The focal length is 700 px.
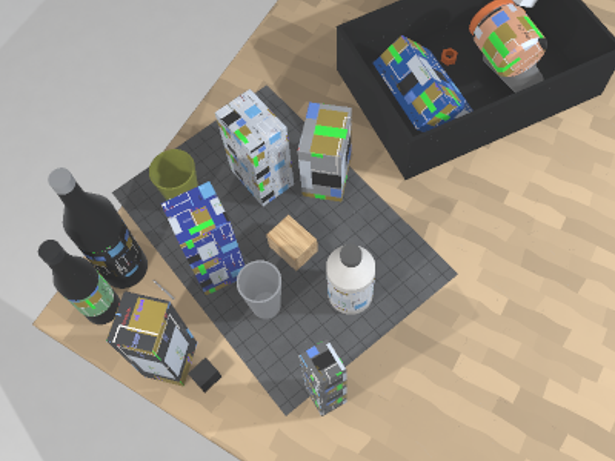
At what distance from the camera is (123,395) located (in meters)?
1.847

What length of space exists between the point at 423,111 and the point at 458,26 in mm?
281

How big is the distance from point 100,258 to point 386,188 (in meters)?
0.480

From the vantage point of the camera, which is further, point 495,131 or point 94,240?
point 495,131

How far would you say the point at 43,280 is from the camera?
1.998m

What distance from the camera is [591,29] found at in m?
1.179

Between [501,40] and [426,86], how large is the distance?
137 mm

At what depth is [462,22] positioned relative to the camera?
132.1 cm

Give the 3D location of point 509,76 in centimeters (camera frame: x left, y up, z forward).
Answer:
(-33.3, 25.5, 117.2)

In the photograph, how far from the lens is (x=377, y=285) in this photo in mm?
1112

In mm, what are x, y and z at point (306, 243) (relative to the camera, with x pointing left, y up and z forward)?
(2, -20, 1096)

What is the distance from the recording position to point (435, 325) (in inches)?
42.55

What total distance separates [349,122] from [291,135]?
0.573 feet

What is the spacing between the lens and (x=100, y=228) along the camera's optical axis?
0.955m

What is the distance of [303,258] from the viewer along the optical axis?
3.652 feet

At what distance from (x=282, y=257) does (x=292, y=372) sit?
18.6cm

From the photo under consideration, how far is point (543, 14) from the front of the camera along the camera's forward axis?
128.3cm

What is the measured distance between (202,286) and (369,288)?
25.9 centimetres

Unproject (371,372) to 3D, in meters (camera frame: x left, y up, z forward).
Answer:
(-0.094, -0.210, 1.054)
